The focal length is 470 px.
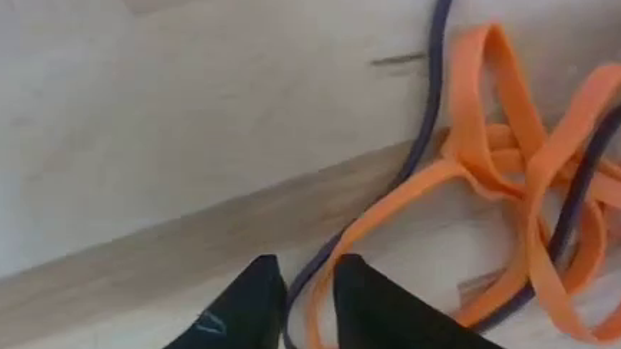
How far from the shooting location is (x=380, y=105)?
112 millimetres

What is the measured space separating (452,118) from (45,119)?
0.093 metres

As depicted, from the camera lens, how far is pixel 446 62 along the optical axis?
4.44 inches

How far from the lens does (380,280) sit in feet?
0.296

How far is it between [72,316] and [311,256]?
63 millimetres

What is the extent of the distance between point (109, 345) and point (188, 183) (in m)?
0.050

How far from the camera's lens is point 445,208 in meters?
0.123

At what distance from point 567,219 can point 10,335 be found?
144mm

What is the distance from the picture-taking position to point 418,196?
11.6 centimetres

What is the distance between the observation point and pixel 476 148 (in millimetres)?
112

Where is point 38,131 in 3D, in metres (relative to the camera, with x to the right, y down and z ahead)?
(-0.061, -0.010, 0.100)

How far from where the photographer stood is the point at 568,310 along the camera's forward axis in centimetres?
12.3

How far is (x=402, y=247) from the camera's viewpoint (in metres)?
0.124

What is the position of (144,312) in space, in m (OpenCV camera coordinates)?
(-0.043, 0.036, 0.116)

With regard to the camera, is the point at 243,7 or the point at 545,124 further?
the point at 545,124

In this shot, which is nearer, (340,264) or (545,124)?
(340,264)

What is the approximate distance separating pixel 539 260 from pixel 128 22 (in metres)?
0.111

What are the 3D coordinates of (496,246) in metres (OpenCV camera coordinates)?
(0.050, 0.019, 0.129)

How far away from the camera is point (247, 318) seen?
0.072 m
